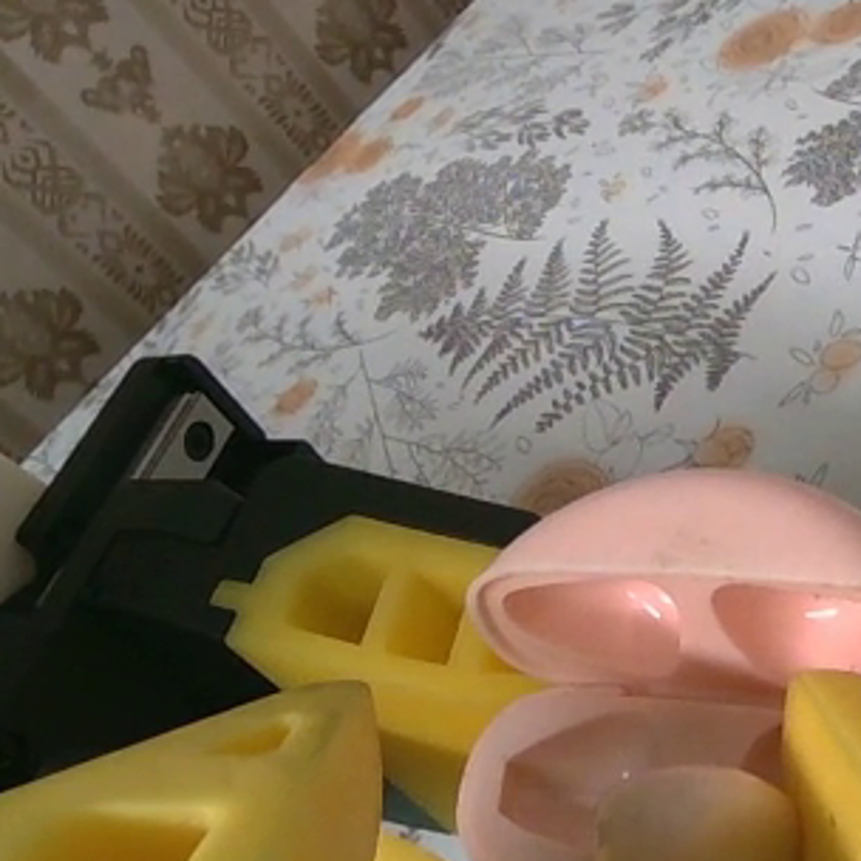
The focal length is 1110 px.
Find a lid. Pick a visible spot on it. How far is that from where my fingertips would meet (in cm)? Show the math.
Where the fingertips would meet: pixel (586, 729), depth ≈ 9.3 cm
Lid: pixel (723, 584), depth ≈ 9.6 cm
Ahead = object depth - fingertip depth = 9.6 - 9.3 = 0.3 cm
Right of the fingertips ≈ 1.2 cm
Down from the fingertips ≈ -1.2 cm
Total distance = √(ahead² + right² + down²) = √(0.3² + 1.2² + (-1.2)²) = 1.7 cm
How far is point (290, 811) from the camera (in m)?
0.069
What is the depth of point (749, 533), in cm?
9.8
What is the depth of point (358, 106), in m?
0.746
